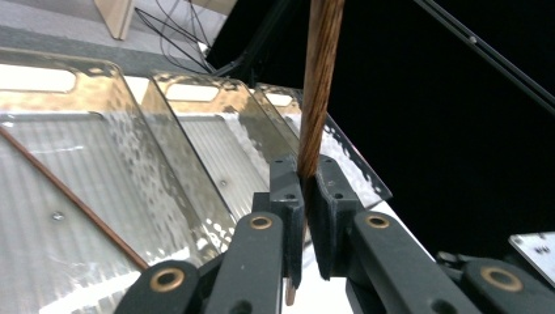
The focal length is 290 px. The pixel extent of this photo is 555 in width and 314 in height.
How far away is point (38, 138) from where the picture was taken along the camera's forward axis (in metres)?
0.284

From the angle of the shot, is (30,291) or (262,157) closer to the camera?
(30,291)

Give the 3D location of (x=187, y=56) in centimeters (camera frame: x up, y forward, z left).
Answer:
(63.0, 177.6, 56.1)

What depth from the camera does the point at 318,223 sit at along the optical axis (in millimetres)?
88

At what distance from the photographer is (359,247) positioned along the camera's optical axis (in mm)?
66

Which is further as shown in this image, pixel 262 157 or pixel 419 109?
pixel 419 109

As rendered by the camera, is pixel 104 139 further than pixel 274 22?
No

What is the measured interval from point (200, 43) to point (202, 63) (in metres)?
0.225

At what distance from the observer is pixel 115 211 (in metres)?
0.280

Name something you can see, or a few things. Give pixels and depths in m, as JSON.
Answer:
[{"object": "chopstick", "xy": [320, 79], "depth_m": 0.077}, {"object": "bin", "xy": [39, 79], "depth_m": 0.277}]

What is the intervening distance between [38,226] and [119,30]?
5.165 ft

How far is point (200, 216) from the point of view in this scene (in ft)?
0.964

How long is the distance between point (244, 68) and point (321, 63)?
4.894 ft

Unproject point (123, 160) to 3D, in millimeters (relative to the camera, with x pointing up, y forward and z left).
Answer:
(-3, 320, 174)

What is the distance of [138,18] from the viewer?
172.4 centimetres

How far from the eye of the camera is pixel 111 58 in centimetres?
139.2

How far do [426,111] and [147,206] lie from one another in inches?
39.67

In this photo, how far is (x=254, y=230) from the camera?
0.222 ft
